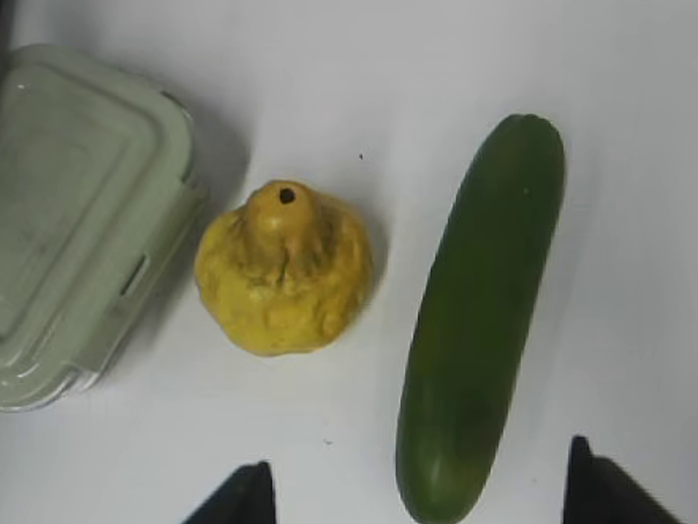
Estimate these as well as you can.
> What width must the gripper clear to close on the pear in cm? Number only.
7.1
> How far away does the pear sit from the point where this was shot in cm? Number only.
29.0
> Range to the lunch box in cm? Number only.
30.7
